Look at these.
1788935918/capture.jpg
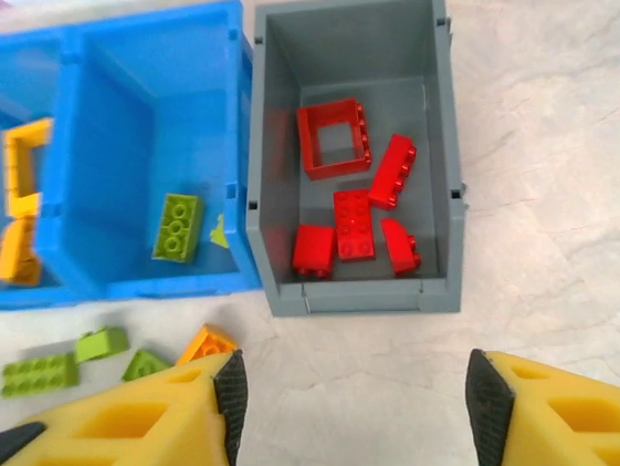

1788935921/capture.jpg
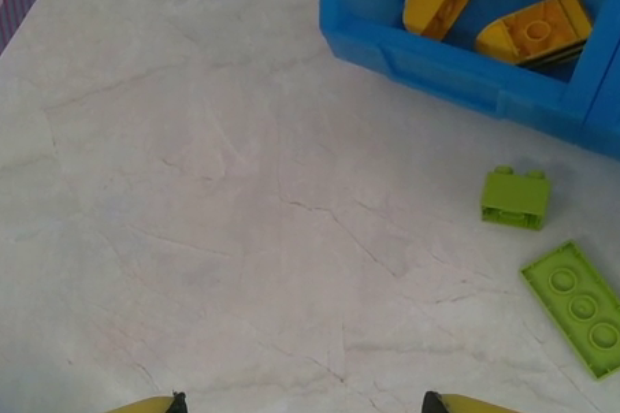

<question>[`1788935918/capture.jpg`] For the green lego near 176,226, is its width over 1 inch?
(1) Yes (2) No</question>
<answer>(1)</answer>
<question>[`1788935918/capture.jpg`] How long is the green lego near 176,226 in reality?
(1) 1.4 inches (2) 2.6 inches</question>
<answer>(2)</answer>
